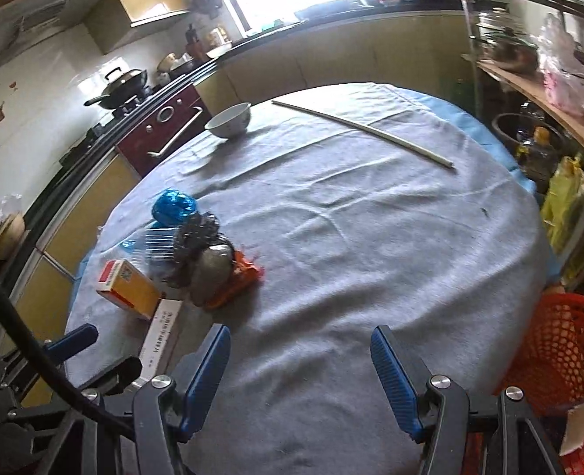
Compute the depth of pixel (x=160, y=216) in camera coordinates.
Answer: 14.9 inches
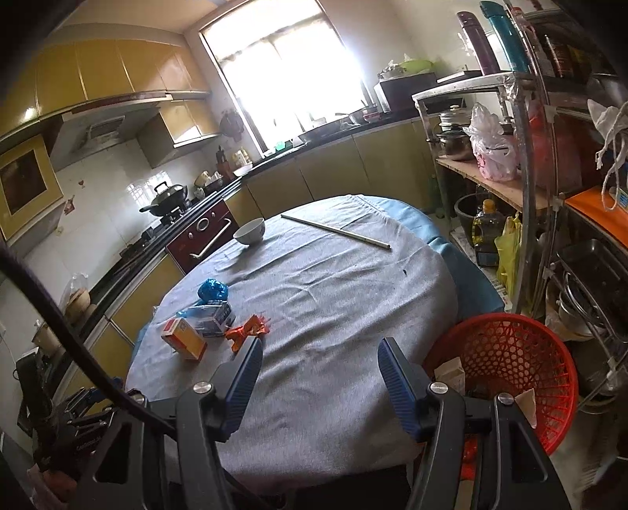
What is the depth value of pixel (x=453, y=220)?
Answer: 42.8 inches
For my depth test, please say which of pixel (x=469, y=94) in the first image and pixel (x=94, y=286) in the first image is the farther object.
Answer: pixel (x=469, y=94) in the first image
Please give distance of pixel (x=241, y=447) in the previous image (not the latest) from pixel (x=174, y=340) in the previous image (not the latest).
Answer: 5.6 inches
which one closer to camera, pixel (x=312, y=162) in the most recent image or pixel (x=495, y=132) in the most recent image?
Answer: pixel (x=495, y=132) in the most recent image
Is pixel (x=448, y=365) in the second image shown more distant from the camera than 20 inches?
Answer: no
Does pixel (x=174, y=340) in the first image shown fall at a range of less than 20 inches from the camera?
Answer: yes
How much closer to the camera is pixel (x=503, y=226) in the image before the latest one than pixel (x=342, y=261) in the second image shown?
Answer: 10.7 inches
